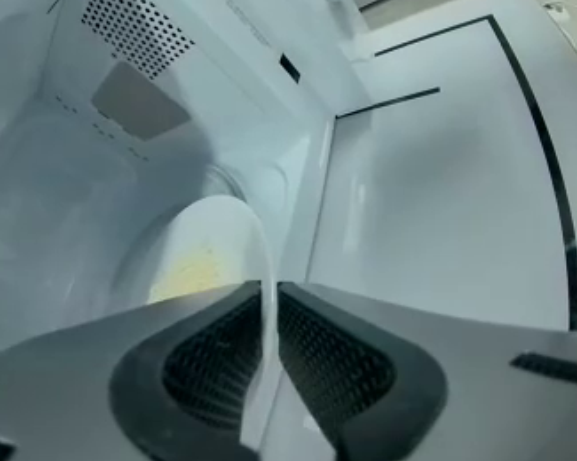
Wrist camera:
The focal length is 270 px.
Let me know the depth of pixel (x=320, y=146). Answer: 18.6 cm
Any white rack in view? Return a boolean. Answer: False
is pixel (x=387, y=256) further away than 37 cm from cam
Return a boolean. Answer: False
